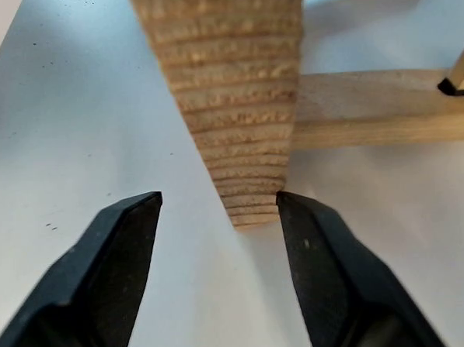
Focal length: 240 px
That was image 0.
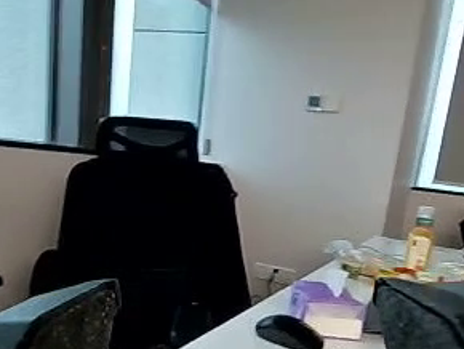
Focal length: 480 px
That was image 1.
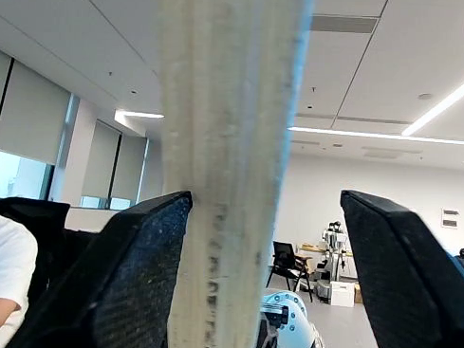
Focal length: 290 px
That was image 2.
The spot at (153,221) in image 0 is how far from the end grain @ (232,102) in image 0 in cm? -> 5.4
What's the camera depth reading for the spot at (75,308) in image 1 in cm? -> 7.8
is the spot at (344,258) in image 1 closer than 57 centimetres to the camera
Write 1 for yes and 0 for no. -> 0
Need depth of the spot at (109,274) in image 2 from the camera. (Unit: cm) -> 5.7
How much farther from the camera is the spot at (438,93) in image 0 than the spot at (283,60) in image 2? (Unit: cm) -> 2.6
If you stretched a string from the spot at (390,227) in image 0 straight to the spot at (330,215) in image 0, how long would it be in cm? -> 6.0
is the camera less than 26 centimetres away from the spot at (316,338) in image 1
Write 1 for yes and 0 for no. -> 0
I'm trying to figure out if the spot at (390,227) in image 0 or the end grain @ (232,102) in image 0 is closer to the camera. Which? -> end grain @ (232,102) in image 0
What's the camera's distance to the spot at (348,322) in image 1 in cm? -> 69.4
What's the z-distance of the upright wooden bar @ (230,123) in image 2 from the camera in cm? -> 9.3
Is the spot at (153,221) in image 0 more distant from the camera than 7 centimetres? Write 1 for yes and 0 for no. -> 1
